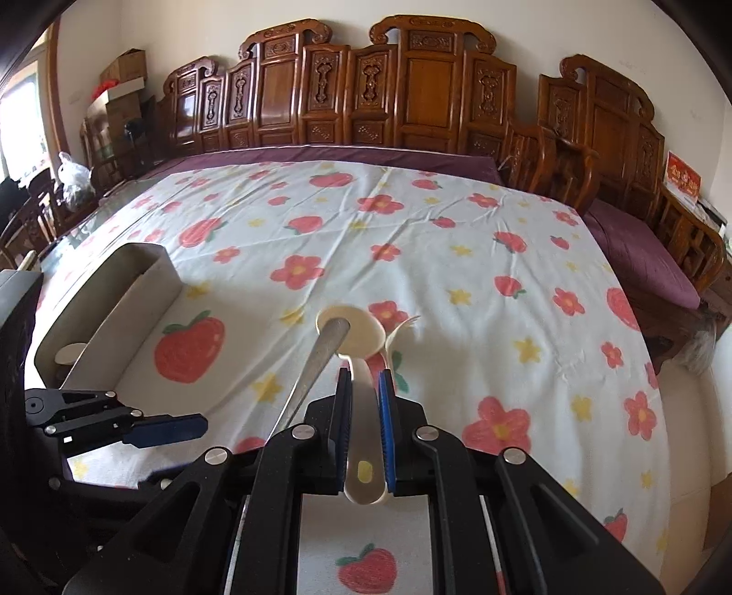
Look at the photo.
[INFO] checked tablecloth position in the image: not visible
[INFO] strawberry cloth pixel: <458, 274>
